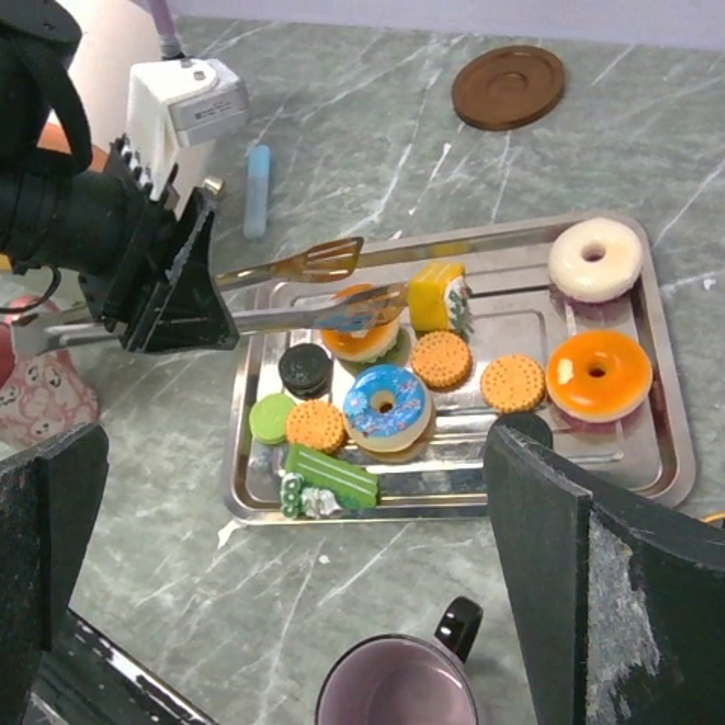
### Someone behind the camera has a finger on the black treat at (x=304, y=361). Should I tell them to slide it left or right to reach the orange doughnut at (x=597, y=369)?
right

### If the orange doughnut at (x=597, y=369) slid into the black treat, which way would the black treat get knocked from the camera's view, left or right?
left

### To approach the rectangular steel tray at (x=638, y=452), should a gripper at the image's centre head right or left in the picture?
right

